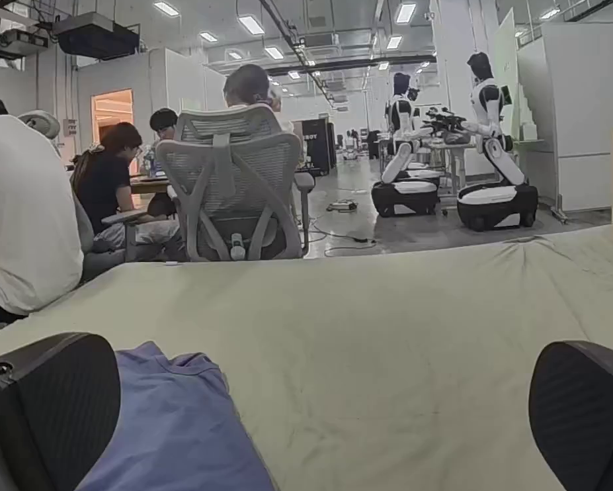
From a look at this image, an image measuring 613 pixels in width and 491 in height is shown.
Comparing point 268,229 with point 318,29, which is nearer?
point 268,229

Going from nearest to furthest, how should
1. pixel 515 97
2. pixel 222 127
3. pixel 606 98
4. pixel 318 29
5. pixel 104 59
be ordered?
pixel 222 127
pixel 606 98
pixel 515 97
pixel 104 59
pixel 318 29

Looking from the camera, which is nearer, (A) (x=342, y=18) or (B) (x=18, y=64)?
(B) (x=18, y=64)

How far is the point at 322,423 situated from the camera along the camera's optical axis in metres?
0.543

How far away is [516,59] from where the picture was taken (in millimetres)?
3057

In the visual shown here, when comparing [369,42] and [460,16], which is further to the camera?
[369,42]

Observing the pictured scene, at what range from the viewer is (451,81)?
5311 millimetres

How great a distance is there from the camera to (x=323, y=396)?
0.608 m

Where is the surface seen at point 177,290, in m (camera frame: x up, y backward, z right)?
(-0.150, -1.130, -0.395)

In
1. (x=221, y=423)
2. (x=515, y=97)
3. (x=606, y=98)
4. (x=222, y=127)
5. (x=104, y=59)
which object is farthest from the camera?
(x=104, y=59)

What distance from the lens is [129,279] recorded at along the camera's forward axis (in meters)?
1.250

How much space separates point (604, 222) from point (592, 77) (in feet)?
4.195

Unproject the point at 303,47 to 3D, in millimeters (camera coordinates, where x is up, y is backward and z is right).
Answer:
(4498, -7802, -111)

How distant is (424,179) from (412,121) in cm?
68.4

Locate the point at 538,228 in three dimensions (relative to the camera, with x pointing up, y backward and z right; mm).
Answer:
(61, -2753, 1915)

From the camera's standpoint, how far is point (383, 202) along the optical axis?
3.878 m

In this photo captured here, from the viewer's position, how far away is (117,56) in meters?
6.410

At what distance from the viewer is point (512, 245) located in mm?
1174

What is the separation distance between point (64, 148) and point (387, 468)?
8.233 meters

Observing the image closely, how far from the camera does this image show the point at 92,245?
1.623 meters

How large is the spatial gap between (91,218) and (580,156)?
364.1 cm

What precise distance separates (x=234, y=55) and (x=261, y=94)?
7383mm

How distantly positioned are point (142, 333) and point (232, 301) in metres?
0.266
